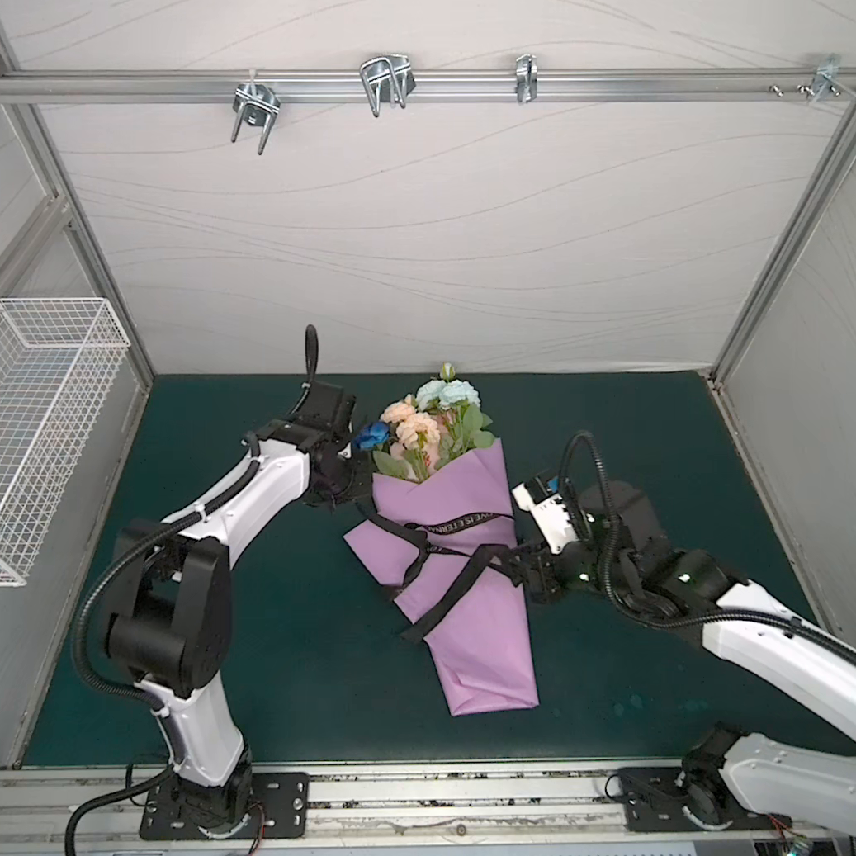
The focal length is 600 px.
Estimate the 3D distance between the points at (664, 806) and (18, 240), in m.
1.152
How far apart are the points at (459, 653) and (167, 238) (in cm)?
82.2
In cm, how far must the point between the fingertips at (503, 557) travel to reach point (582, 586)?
13.5
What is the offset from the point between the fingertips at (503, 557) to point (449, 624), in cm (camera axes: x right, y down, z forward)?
-6.7, 10.7, 6.0
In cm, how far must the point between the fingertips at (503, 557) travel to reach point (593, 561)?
15.3
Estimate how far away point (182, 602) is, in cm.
48.2
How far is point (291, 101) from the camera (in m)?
0.867
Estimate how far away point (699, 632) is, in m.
0.555
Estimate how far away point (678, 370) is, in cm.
128.0
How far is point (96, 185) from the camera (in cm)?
94.6
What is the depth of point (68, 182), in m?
0.940
